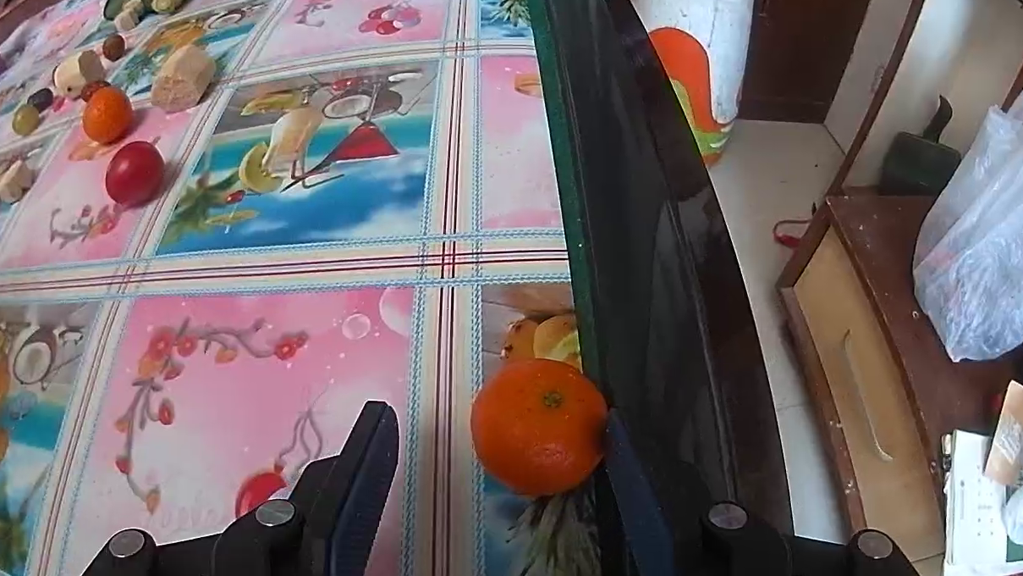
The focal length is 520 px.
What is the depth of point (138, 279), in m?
0.18
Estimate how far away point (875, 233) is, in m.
0.68
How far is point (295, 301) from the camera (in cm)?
17.4
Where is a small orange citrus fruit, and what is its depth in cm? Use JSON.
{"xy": [539, 418], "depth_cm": 11.9}
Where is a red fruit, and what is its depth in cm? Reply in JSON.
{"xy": [134, 174], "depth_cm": 19.7}
